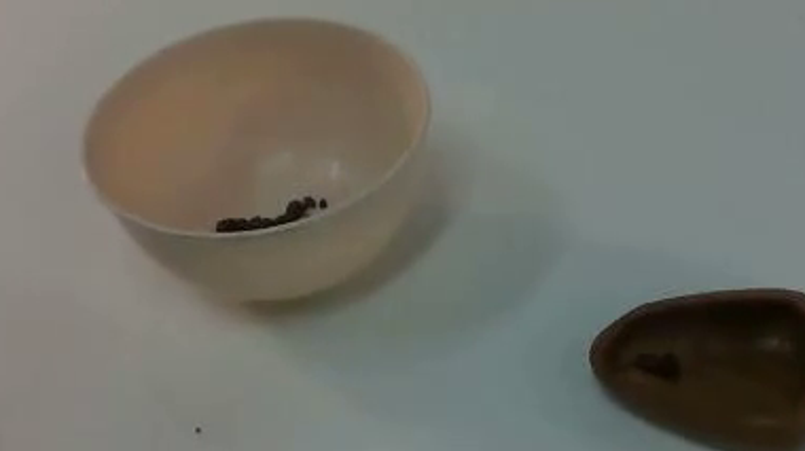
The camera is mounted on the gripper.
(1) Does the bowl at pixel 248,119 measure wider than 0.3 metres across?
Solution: No
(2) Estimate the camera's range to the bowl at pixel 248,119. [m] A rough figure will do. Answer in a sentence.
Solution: The bowl at pixel 248,119 sits 0.60 metres from the camera.
